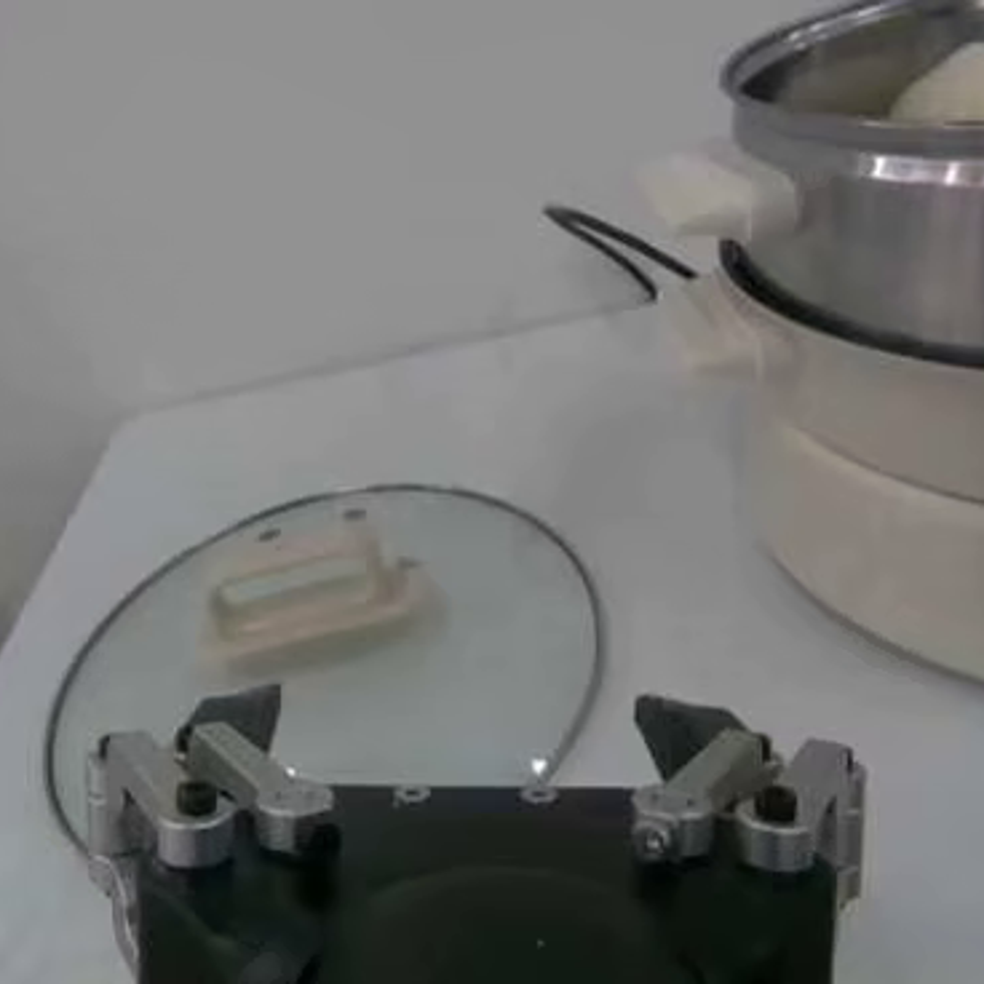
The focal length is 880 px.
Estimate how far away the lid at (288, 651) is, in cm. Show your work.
True span ≈ 28.2 cm
Opposite edges: (69, 675), (601, 618)
Span in pixels = sqrt((601 - 69)^2 + (675 - 618)^2) = 535 px
Distance = focal length * true span / span in pixels = 880 * 28.2 / 535 = 46.4 cm
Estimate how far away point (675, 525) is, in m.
0.476
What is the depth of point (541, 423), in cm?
59.1
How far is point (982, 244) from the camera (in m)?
0.263
